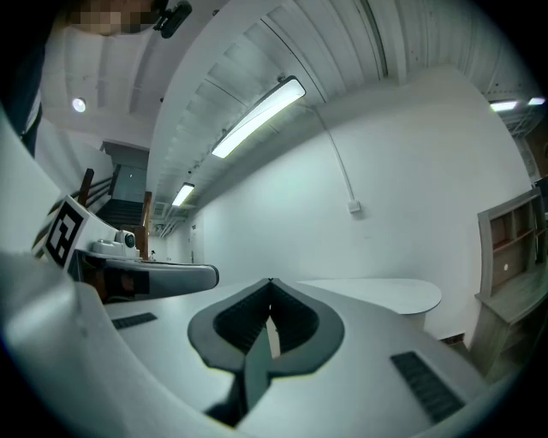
<question>Is the camera more than 2 metres away from the point at 217,118? Reply YES or NO.</question>
<answer>NO</answer>
<question>Is the camera more than 0.8 metres away from the point at 226,107? Reply YES or NO.</question>
<answer>YES</answer>
<question>Is the camera more than 1.7 metres away from the point at 380,183? Reply YES or NO.</question>
<answer>NO</answer>
<question>Is the camera more than 2 metres away from the point at 197,257? Reply YES or NO.</question>
<answer>YES</answer>
<question>Is the camera more than 1.7 metres away from the point at 381,215? Reply YES or NO.</question>
<answer>NO</answer>
